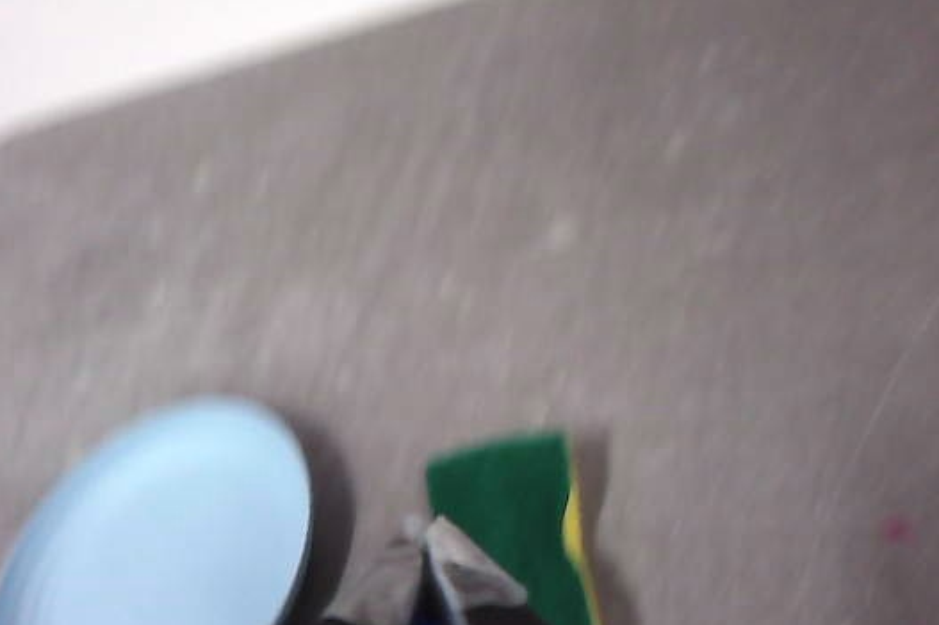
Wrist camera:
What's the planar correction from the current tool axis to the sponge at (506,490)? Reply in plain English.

It's 0.035 m right and 0.093 m down.

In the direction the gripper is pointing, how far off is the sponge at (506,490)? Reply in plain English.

Close to 0.190 m.

